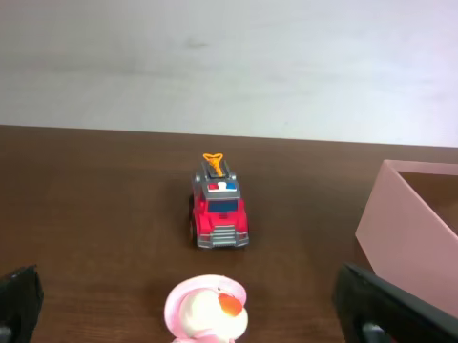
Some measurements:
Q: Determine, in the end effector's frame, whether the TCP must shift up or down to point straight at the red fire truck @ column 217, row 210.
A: Down
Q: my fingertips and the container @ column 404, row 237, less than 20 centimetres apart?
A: No
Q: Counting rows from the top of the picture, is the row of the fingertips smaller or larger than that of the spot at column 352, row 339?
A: Smaller
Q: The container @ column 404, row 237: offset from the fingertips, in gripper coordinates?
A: 19.0 centimetres right, 10.0 centimetres down, 14.8 centimetres forward
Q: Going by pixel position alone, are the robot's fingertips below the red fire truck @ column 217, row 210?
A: Yes
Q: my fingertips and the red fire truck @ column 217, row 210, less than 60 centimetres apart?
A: Yes
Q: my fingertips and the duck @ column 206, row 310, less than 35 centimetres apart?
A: Yes
